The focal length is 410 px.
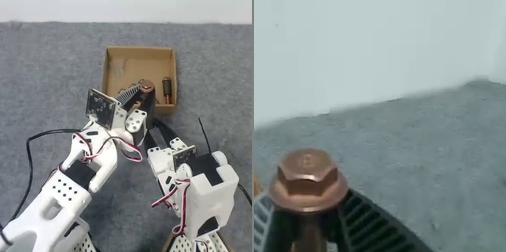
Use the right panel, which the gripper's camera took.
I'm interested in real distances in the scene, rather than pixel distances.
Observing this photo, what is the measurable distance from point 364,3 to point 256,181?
10.84 inches

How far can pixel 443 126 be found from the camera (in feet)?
1.79

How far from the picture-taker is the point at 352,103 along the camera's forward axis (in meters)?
0.58

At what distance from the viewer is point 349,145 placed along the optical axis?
47.1cm

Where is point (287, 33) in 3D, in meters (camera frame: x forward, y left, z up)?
(0.462, 0.106, 0.105)

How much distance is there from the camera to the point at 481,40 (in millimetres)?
690

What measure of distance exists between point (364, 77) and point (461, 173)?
0.663 feet

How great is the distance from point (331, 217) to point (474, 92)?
566 mm

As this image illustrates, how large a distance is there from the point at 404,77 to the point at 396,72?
0.02m

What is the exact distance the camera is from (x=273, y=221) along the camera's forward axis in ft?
0.33

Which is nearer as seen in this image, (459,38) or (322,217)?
(322,217)

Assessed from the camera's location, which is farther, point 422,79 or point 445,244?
point 422,79

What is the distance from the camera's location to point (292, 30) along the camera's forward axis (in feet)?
1.52

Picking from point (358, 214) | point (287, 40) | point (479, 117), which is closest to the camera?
point (358, 214)

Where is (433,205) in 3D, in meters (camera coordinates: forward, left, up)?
(0.399, -0.051, -0.077)

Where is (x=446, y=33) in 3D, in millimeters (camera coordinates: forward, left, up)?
(628, -99, 139)

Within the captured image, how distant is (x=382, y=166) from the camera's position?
0.45 meters

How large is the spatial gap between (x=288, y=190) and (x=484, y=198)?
0.34 m

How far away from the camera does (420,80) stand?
0.65m

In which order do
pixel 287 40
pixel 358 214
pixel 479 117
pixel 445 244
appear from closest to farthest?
pixel 358 214 < pixel 445 244 < pixel 287 40 < pixel 479 117

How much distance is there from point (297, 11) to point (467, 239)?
29.8cm

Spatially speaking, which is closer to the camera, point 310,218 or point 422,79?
point 310,218

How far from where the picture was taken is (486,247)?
1.156ft
